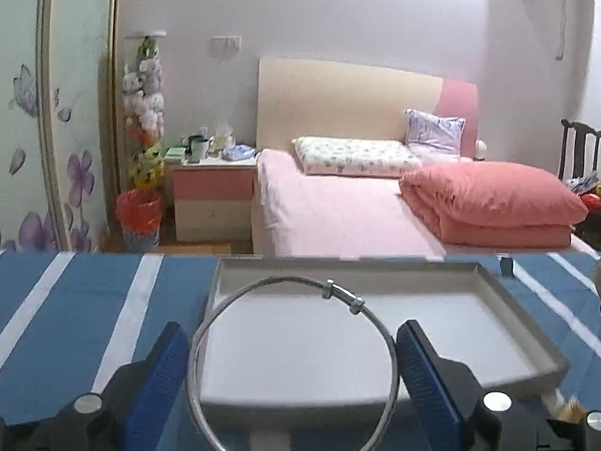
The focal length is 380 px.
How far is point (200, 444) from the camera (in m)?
0.232
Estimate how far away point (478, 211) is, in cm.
120.1
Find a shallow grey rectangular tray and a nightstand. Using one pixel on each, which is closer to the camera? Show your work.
Shallow grey rectangular tray: pixel (286, 356), depth ~ 32.5 cm
Nightstand: pixel (210, 192), depth ~ 199.4 cm
Comparison: 32.5 < 199.4
Closer: shallow grey rectangular tray
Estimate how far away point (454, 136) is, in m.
2.215
